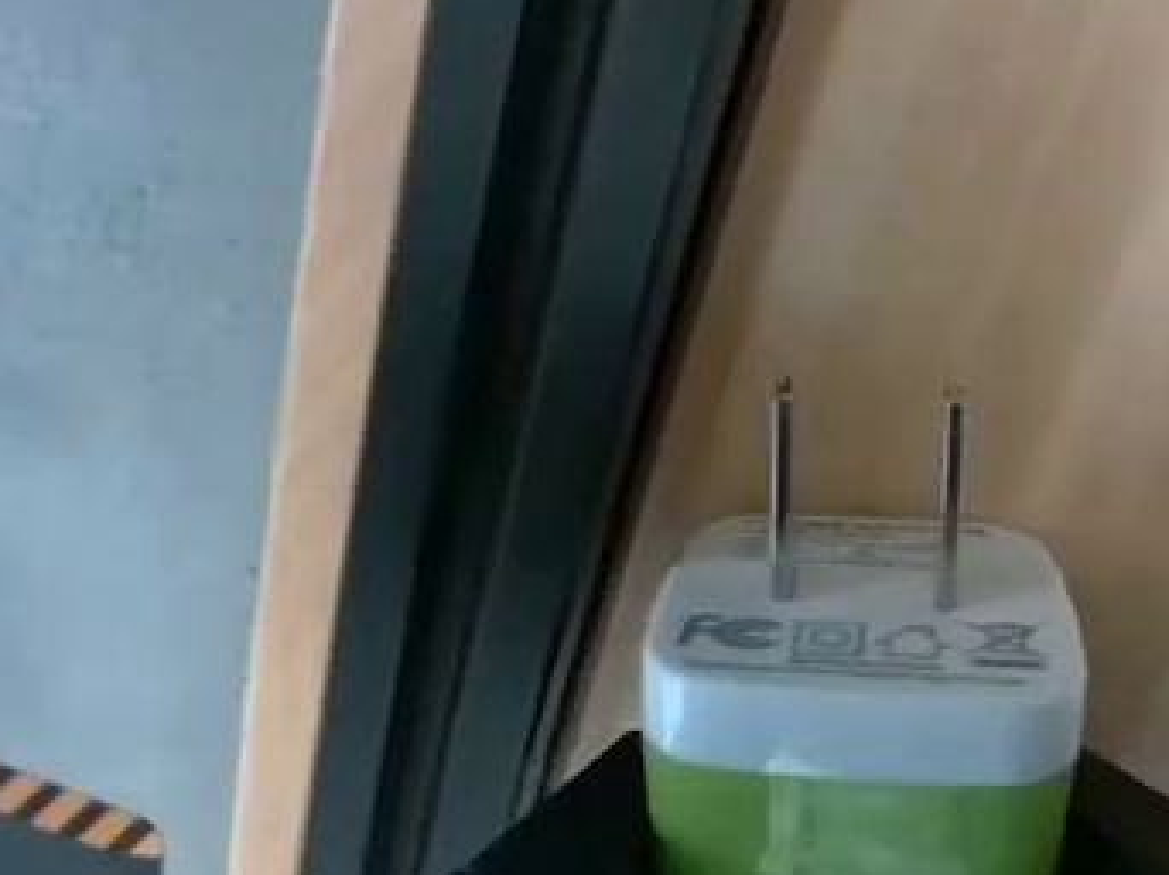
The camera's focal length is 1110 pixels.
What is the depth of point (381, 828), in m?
0.11
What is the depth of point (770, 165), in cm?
8.9
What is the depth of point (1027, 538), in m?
0.09
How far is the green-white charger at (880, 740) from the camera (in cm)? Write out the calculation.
Actual span ≈ 2.9 cm
Endpoints: (645, 724), (1075, 755)
Apparent span = sqrt((1075 - 645)^2 + (755 - 724)^2) = 431 px
Distance = focal length * actual span / apparent span = 1110 * 2.9 / 431 = 7.5 cm
